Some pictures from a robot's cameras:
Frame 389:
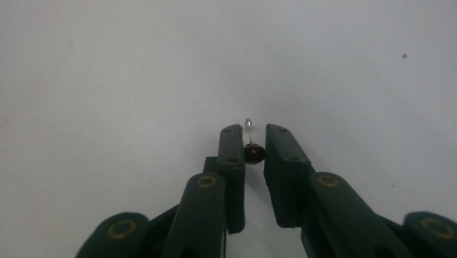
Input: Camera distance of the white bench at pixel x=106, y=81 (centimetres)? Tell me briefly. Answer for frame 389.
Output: Roughly 12.8 centimeters.
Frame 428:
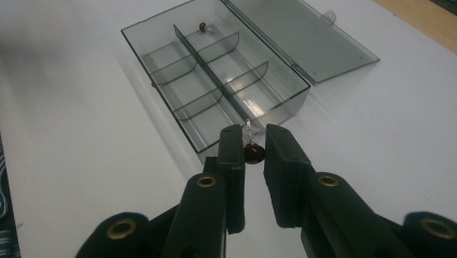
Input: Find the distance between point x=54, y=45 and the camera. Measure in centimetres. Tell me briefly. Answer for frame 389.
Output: 13.1 centimeters or so.
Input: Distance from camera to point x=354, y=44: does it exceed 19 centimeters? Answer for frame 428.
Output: yep
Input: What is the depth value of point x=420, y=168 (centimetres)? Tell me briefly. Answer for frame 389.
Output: It's about 12.6 centimeters away.
